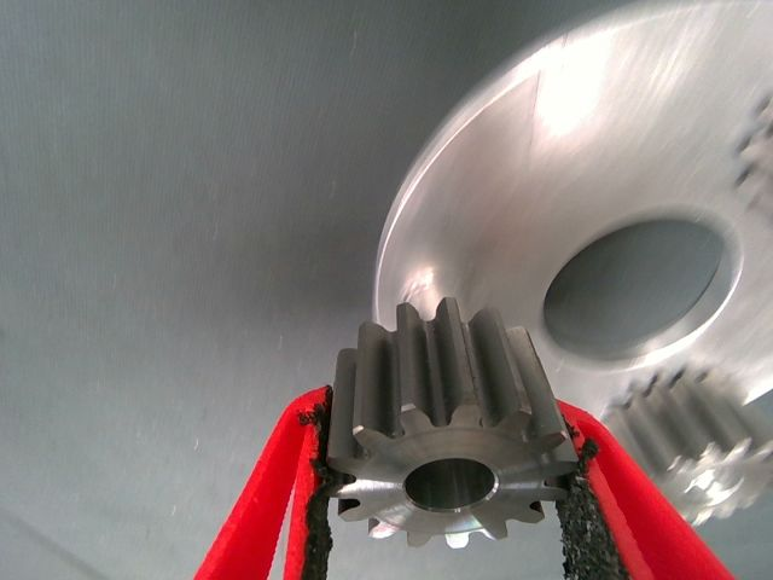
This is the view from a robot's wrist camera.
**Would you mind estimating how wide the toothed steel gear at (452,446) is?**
About 1.5 in

